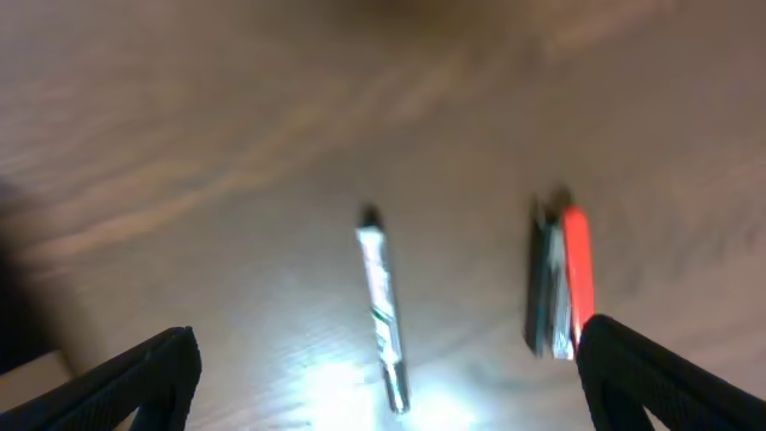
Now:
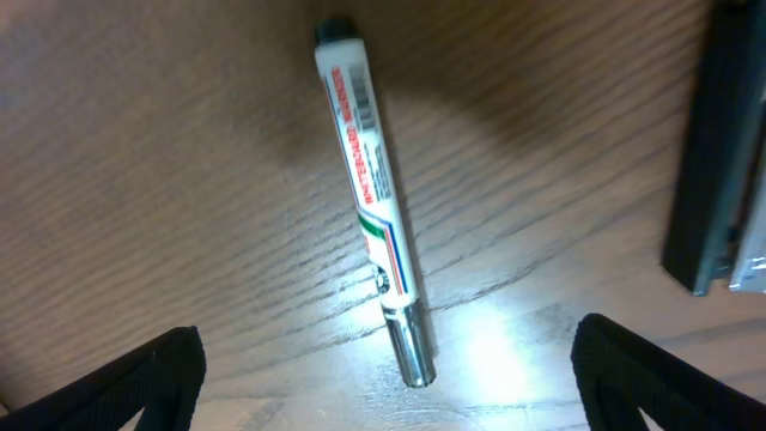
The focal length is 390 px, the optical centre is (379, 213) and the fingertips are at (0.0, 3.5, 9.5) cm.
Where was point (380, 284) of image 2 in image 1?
[379, 345]
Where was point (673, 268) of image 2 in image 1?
[528, 343]
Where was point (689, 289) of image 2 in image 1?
[535, 354]
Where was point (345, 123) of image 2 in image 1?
[373, 267]
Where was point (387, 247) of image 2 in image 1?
[388, 329]
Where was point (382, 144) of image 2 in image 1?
[391, 279]
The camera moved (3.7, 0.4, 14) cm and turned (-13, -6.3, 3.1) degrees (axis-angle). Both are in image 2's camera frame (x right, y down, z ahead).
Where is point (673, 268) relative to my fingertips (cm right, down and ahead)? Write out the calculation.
Match in image 1: (528, 343)
Lens distortion: small
With the camera's turn undone = (528, 343) rotated by (13, 6.3, -3.1) degrees = (576, 245)
Parallax in x = 576 - 673 = -97 px
Pixels from centre = 576 - 379 = 197 px
Depth = (focal length * move right - pixels from centre * move ahead) / parallax = (390 * 3.7 - 197 * 14) / (-97) = (1443 - 2758) / (-97) = -1315 / (-97) = 13.6 cm
Right of the camera = (x - centre x) * depth / focal length = (673 - 379) * 13.6 / 390 = 10.3 cm
Down from the camera = (y - centre y) * depth / focal length = (268 - 213) * 13.6 / 390 = 1.9 cm
Offset = (right, down, depth) - fingertips = (10.3, 1.9, 13.6) - (0.0, 3.5, 9.5) = (10.3, -1.6, 4.1) cm
If I closed now, would that point be between the fingertips? no
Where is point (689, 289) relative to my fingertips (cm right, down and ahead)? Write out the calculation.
Match in image 1: (535, 354)
Lens distortion: small
With the camera's turn undone = (535, 354) rotated by (13, 6.3, -3.1) degrees = (583, 255)
Parallax in x = 583 - 689 = -106 px
Pixels from centre = 583 - 379 = 204 px
Depth = (focal length * move right - pixels from centre * move ahead) / parallax = (390 * 3.7 - 204 * 14) / (-106) = (1443 - 2856) / (-106) = -1413 / (-106) = 13.3 cm
Right of the camera = (x - centre x) * depth / focal length = (689 - 379) * 13.3 / 390 = 10.6 cm
Down from the camera = (y - centre y) * depth / focal length = (289 - 213) * 13.3 / 390 = 2.6 cm
Offset = (right, down, depth) - fingertips = (10.6, 2.6, 13.3) - (0.0, 3.5, 9.5) = (10.6, -0.9, 3.8) cm
If I closed now, would that point be between the fingertips? no
